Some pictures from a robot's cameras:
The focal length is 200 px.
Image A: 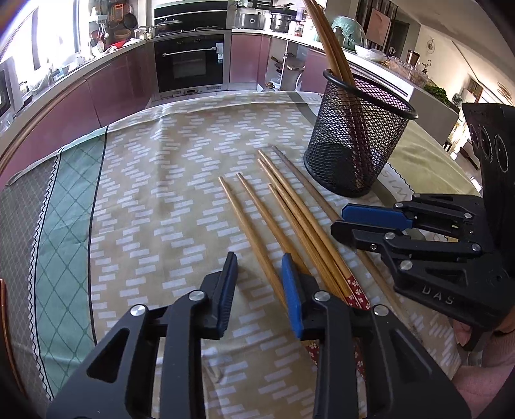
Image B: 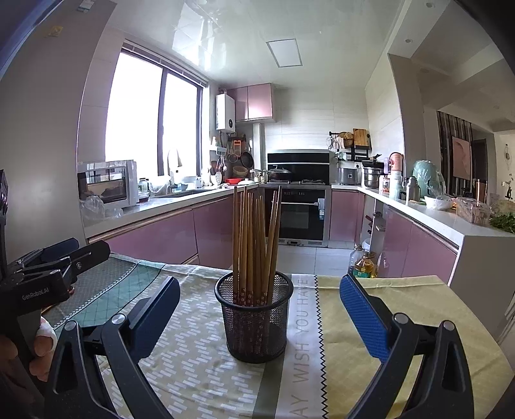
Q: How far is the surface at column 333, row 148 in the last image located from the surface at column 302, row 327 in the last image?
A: 277.7 centimetres
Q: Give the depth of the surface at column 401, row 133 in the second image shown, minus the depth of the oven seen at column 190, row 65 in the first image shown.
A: -35.0 centimetres
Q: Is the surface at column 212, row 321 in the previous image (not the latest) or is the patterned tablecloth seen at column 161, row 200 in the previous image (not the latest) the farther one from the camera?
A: the patterned tablecloth seen at column 161, row 200 in the previous image (not the latest)
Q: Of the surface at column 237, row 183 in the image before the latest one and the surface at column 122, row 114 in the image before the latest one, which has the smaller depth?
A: the surface at column 237, row 183 in the image before the latest one
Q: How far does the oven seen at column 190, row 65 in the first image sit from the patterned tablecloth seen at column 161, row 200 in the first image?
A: 226.1 centimetres
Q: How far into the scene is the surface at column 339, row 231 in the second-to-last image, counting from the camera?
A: 14.1 centimetres
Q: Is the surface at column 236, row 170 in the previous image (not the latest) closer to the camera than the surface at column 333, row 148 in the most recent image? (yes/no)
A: yes
